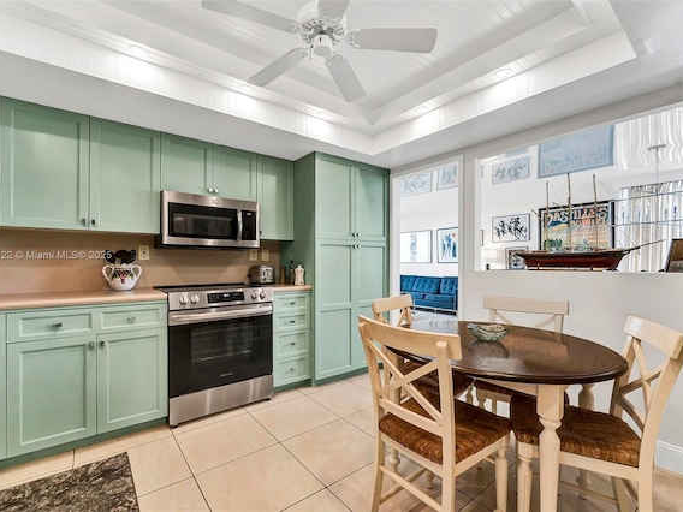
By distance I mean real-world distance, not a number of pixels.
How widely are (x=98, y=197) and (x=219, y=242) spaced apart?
899mm

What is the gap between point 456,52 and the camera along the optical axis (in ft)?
7.39

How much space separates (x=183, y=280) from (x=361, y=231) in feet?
5.81

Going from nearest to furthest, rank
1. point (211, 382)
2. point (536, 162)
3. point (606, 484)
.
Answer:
point (606, 484)
point (211, 382)
point (536, 162)

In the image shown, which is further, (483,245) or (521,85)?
(483,245)

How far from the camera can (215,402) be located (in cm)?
260

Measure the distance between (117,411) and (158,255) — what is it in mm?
1253

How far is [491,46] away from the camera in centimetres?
218

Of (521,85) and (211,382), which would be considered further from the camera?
(211,382)

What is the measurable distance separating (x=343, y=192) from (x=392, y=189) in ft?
2.40

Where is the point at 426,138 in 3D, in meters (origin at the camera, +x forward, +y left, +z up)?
(2.81, -0.71, 0.98)

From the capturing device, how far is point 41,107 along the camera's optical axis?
2222mm

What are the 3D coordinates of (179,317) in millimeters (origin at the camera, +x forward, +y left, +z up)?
(2443, 1173, -450)

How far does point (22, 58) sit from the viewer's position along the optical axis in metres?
1.71

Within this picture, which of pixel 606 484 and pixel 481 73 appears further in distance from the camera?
pixel 481 73

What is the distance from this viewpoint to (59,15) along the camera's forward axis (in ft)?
5.61

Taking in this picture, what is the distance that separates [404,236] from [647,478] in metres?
8.07

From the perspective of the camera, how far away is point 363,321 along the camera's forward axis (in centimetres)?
144

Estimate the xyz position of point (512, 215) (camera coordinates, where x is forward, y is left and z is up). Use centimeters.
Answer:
(681, -348, 82)

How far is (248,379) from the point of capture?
9.13 ft

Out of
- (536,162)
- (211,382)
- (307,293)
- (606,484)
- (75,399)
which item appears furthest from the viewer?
(536,162)

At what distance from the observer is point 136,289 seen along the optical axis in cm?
275

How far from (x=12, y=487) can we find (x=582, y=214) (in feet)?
24.1
